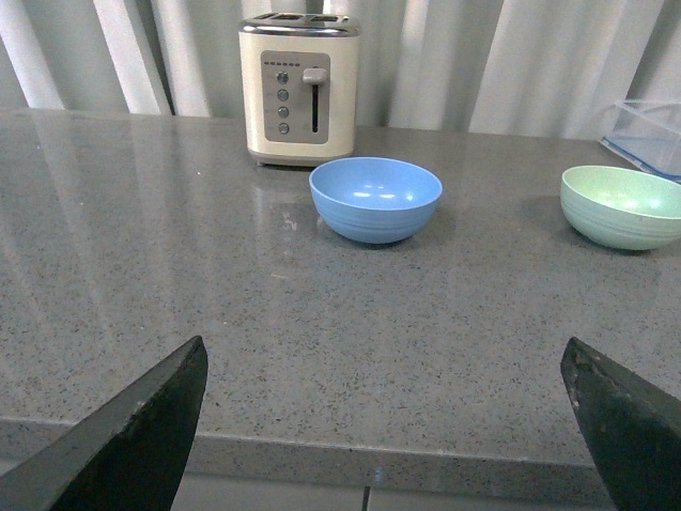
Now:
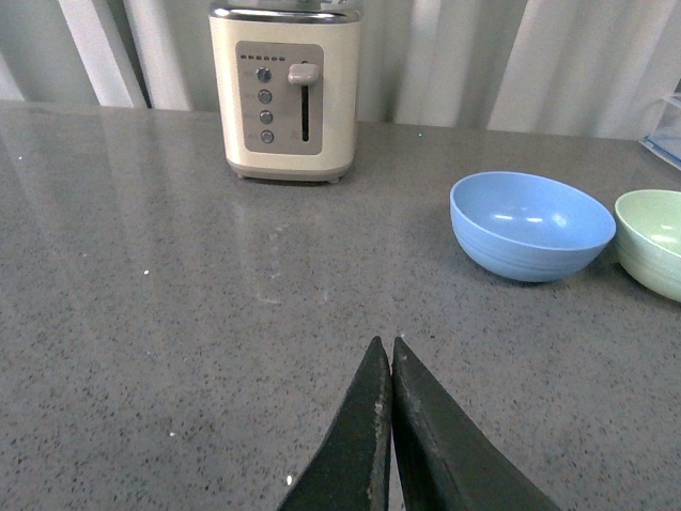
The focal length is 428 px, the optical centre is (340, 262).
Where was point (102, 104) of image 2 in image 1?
[132, 112]
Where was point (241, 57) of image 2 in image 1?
[264, 63]
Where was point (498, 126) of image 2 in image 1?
[477, 129]
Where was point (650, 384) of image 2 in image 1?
[583, 296]
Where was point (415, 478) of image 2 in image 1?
on the gripper
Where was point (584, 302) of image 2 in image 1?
[538, 248]
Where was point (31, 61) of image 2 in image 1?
[72, 75]
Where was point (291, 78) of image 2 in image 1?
[305, 79]
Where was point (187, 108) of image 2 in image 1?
[208, 115]
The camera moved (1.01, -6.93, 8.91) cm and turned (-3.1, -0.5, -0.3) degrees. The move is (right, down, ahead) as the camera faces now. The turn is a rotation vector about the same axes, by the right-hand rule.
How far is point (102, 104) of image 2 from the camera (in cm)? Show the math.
Same point in image 1: (132, 112)
Lens distortion: small
Corrected for the turn = (132, 112) rotated by (3.1, 0.5, 0.3) degrees = (133, 85)
Disparity in x = 133 − 102 = 31 px
Pixels from centre = 133 − 340 = -207 px
Depth = (focal length × move right − pixels from centre × move ahead) ÷ disparity = (428 × 1.01 − (-207) × 8.91) ÷ 31 = (432.28 − (-1844.37)) ÷ 31 = 2276.65 ÷ 31 = 73.4 cm
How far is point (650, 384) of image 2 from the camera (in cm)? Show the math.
Same point in image 1: (583, 296)
Lens distortion: small
Corrected for the turn = (583, 296) rotated by (3.1, 0.5, 0.3) degrees = (587, 274)
Disparity in y = 274 − 384 = -110 px
Pixels from centre = 274 − 262 = 12 px
Depth = (focal length × move down − pixels from centre × move ahead) ÷ disparity = (428 × (-6.93) − 12 × 8.91) ÷ (-110) = (-2966.04 − 106.92) ÷ (-110) = -3072.96 ÷ (-110) = 27.9 cm
